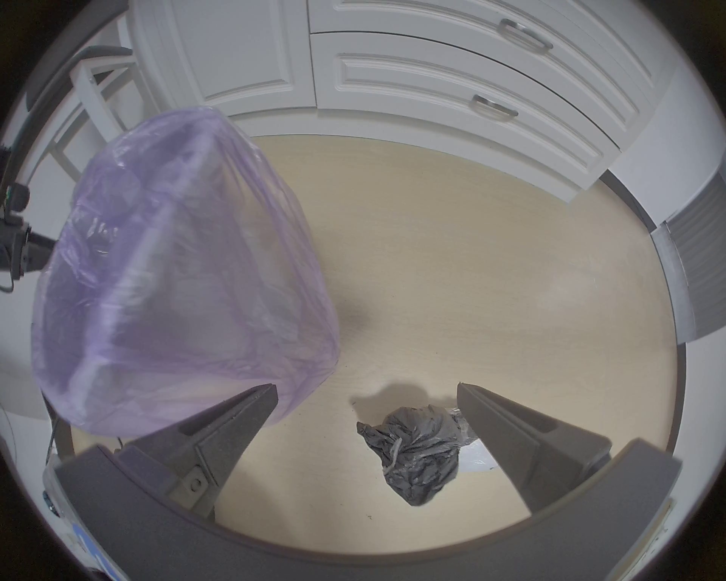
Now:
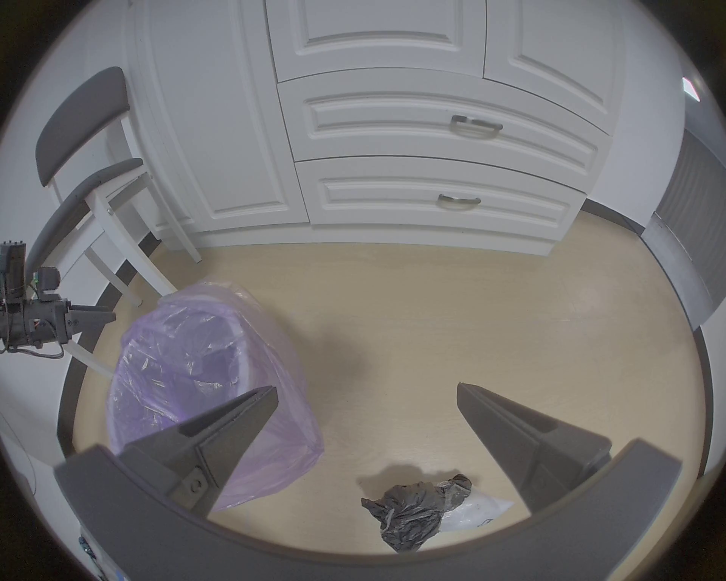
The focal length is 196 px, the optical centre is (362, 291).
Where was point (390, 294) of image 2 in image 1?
[404, 190]
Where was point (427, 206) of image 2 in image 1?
[458, 105]
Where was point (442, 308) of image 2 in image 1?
[462, 215]
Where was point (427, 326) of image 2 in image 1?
[445, 230]
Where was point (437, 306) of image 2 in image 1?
[456, 212]
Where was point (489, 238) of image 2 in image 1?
[517, 162]
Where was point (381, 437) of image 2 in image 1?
[383, 347]
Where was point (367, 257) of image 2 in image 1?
[380, 152]
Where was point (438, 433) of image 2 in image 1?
[449, 350]
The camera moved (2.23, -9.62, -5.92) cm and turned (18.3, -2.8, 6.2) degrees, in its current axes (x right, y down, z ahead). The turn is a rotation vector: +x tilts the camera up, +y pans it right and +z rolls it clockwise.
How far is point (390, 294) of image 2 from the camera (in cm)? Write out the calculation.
Match in image 1: (404, 190)
Lens distortion: too large to triangulate
Depth by eye ≈ 47.7 cm
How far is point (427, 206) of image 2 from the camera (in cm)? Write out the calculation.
Match in image 1: (458, 105)
Lens distortion: too large to triangulate
Depth by eye ≈ 46.4 cm
